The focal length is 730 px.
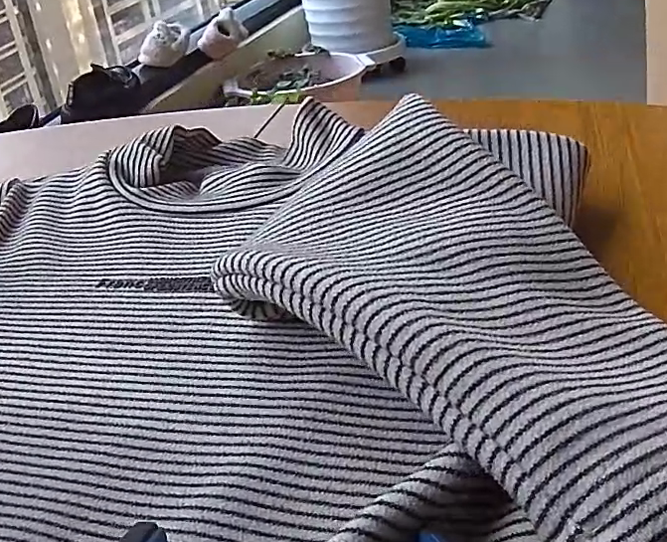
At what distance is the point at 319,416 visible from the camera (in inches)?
7.61

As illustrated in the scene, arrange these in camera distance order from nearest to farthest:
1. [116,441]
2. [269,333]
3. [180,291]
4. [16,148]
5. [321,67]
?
1. [116,441]
2. [269,333]
3. [180,291]
4. [16,148]
5. [321,67]

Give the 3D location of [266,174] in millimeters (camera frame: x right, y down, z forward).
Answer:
(-29, -43, 327)

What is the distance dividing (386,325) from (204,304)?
90 mm

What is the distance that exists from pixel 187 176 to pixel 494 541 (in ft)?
0.821

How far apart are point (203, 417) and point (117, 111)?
139.8cm

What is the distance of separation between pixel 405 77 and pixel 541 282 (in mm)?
1958

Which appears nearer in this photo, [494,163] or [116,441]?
[116,441]

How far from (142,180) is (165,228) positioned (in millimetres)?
48

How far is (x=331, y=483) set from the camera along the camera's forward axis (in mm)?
170

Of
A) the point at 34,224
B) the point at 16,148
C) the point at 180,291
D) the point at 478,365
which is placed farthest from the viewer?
the point at 16,148

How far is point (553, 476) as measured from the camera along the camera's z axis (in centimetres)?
12.9

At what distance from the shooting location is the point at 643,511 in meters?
0.118

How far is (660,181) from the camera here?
12.38 inches

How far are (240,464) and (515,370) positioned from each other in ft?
0.237

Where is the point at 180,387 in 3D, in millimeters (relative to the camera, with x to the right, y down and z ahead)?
(-45, 34, 213)

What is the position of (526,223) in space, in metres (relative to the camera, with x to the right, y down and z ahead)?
(0.058, -0.015, 0.221)

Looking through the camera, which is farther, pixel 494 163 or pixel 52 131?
pixel 52 131

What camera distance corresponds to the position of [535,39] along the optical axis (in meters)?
2.322

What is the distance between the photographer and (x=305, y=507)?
164mm

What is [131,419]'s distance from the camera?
20.0cm

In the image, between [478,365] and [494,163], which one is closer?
[478,365]

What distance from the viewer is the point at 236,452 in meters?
0.182
